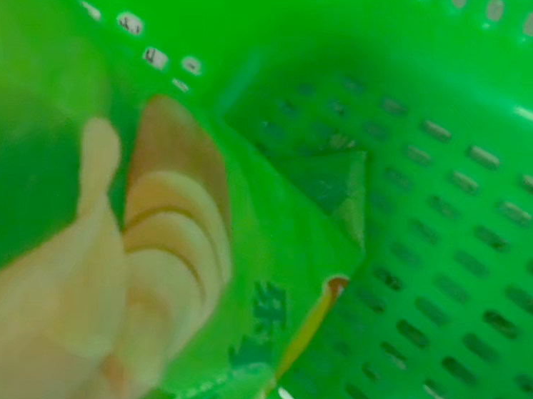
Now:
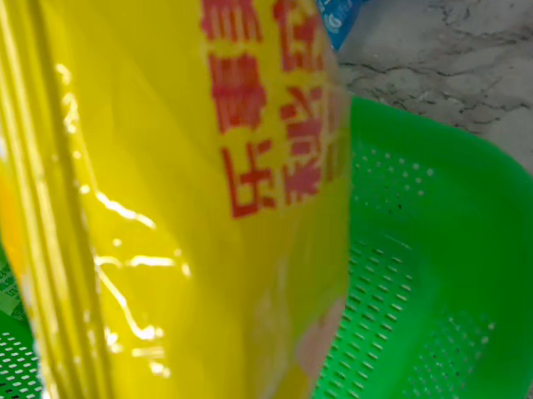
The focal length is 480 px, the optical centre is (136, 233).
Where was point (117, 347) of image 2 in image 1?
moved
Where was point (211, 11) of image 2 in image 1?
moved
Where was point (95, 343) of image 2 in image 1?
moved
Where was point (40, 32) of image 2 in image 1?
moved
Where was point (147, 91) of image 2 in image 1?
moved
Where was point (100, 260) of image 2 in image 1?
moved
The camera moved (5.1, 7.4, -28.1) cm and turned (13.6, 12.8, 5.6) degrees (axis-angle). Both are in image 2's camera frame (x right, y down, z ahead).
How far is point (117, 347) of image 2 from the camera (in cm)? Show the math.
In image 1: it moved, so can't triangulate
Estimated depth ≈ 6.9 cm
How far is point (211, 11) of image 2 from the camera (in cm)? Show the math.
In image 1: it moved, so can't triangulate
Estimated depth ≈ 6.4 cm
